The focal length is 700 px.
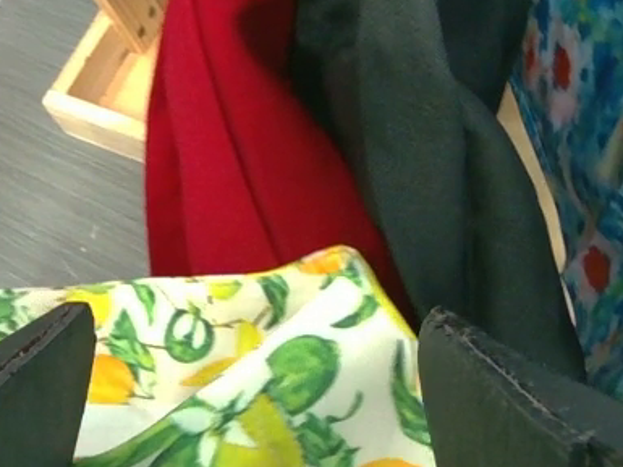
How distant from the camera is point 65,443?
12.8 cm

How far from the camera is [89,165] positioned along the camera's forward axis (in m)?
0.615

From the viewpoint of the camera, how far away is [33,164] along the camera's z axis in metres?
0.622

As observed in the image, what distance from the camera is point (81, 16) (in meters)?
0.681

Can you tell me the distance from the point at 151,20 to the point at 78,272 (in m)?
0.245

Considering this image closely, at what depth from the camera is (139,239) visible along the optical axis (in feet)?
1.911

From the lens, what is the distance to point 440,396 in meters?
0.133

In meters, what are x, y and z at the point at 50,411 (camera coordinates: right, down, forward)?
(-0.045, 0.031, 0.119)

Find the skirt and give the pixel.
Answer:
(322, 327)

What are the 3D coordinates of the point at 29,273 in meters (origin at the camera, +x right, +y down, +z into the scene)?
(-0.241, 0.035, 0.583)

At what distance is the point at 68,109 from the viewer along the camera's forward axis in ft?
1.913

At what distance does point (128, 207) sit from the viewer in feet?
1.955
